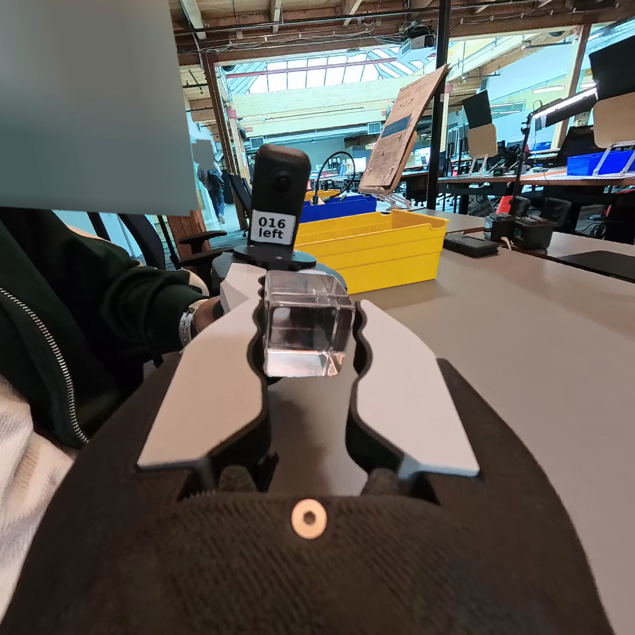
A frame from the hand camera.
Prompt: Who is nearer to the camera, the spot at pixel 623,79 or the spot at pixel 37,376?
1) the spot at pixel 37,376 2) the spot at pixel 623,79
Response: 1) the spot at pixel 37,376

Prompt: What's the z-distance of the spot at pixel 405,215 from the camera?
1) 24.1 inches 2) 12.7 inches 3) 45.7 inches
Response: 1) 24.1 inches

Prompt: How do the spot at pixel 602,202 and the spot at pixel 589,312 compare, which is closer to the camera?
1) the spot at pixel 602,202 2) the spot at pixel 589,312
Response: 2) the spot at pixel 589,312

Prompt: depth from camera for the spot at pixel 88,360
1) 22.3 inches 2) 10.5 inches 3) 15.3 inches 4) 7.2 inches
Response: 2) 10.5 inches

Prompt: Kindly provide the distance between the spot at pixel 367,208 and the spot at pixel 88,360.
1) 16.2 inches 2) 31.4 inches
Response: 2) 31.4 inches

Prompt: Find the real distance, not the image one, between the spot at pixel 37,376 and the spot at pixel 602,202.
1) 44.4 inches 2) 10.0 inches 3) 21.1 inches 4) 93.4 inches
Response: 4) 93.4 inches

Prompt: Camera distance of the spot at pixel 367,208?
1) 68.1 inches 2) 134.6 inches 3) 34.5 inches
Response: 3) 34.5 inches

